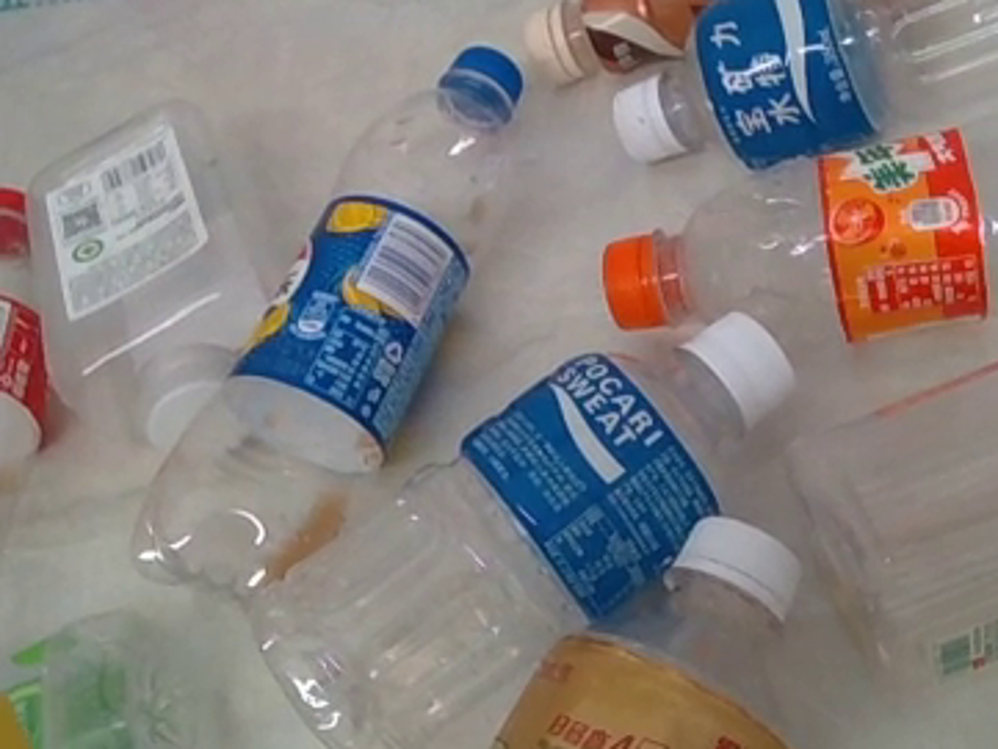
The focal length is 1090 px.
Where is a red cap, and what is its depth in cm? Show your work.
Location: (628, 263)
Opposite edges: (624, 238), (641, 327)
Span in the image = √((641 - 624)² + (327 - 238)²) = 91 px
Actual span ≈ 2.9 cm
Depth = focal length · actual span / span in the image = 1090 · 2.9 / 91 = 34.7 cm
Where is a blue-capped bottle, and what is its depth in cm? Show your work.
Location: (252, 490)
Opposite edges: (279, 286), (424, 373)
Span in the image = √((424 - 279)² + (373 - 286)²) = 169 px
Actual span ≈ 5.5 cm
Depth = focal length · actual span / span in the image = 1090 · 5.5 / 169 = 35.5 cm
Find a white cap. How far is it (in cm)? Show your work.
Location: (733, 346)
Opposite edges: (713, 324), (778, 403)
Span in the image = √((778 - 713)² + (403 - 324)²) = 102 px
Actual span ≈ 2.9 cm
Depth = focal length · actual span / span in the image = 1090 · 2.9 / 102 = 31.0 cm
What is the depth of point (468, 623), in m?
0.275
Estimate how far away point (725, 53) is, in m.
0.368
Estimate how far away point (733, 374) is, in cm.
30.0
